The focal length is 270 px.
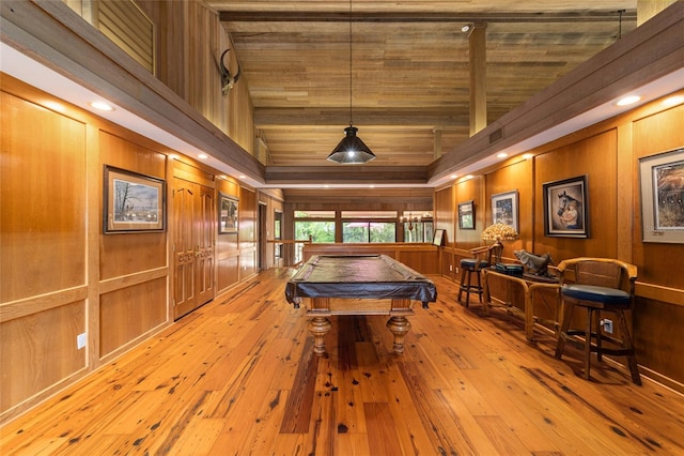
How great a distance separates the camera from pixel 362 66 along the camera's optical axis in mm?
5879

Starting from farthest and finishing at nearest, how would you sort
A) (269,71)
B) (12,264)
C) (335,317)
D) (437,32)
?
(269,71) → (437,32) → (335,317) → (12,264)

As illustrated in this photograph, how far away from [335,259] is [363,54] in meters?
4.23

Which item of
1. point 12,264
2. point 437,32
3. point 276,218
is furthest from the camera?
point 276,218

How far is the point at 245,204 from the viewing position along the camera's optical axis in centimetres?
668

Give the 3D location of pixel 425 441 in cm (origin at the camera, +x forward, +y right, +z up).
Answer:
(168, 52, -132)

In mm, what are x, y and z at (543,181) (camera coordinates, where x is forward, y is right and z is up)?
(3584, 2674, 617)

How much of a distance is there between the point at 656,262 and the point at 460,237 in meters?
3.73

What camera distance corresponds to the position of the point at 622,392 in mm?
2174

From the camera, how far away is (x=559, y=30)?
487 cm

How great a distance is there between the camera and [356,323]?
12.4 feet

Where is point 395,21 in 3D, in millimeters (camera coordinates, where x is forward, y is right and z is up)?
(4742, 948, 3614)

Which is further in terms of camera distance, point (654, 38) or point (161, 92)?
point (161, 92)

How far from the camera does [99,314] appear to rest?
8.50 feet

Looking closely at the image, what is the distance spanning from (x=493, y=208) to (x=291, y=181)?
455 centimetres

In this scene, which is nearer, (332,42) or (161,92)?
(161,92)

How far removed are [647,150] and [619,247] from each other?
0.90 meters

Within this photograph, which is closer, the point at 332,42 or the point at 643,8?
the point at 643,8

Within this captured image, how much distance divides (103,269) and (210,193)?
2381 millimetres

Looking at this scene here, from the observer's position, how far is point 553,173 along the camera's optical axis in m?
3.42

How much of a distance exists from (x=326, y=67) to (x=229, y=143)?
2922 millimetres

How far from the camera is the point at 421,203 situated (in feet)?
36.4

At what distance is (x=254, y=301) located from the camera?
487 centimetres
